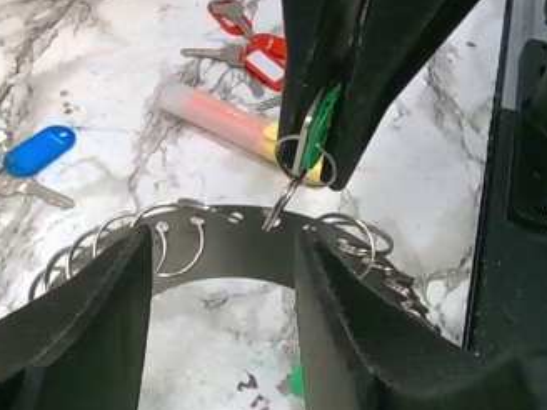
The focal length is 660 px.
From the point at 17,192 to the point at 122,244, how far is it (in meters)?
0.254

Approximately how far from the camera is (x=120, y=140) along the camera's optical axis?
399mm

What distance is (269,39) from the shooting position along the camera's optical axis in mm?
478

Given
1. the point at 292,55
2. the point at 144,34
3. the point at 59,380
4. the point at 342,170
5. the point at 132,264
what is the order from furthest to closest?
the point at 144,34 > the point at 342,170 > the point at 292,55 > the point at 132,264 > the point at 59,380

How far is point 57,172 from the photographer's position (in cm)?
37.6

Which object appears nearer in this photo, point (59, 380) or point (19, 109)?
point (59, 380)

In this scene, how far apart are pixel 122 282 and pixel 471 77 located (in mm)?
424

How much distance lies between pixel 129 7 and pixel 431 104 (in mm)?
240

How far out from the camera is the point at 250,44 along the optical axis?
1.548 feet

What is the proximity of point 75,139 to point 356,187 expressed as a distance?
0.173 meters

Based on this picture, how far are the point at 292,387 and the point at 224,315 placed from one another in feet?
0.160

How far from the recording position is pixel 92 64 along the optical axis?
1.454 ft

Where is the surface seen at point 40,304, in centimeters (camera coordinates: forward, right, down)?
(9.9, -3.5, 1.5)

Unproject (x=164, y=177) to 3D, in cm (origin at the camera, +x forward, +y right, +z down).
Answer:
(38.3, -6.4, -1.7)

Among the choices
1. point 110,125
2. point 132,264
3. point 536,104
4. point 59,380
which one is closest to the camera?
point 59,380

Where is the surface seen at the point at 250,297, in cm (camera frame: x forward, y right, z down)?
(33.7, -1.2, 4.7)

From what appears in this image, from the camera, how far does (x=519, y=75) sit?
1.609 ft

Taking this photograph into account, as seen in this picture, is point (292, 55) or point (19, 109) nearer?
point (292, 55)

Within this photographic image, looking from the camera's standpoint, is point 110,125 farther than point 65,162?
Yes

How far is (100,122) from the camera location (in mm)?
407

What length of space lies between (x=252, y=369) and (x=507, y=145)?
238 mm

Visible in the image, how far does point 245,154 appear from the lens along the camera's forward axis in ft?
1.324

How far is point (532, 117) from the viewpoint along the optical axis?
43.9 cm
